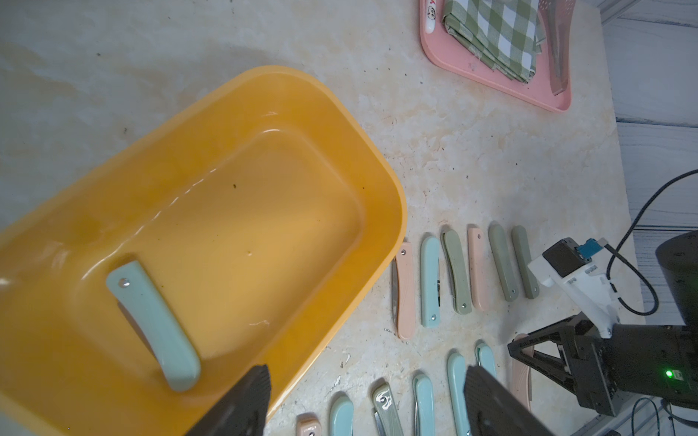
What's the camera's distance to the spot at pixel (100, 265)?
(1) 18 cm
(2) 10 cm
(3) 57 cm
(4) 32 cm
1
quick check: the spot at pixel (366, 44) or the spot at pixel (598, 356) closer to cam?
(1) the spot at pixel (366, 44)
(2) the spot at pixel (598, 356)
2
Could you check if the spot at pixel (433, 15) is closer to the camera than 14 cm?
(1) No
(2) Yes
1
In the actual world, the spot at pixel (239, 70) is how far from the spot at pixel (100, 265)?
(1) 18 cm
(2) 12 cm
1
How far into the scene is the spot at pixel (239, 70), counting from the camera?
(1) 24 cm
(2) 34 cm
1
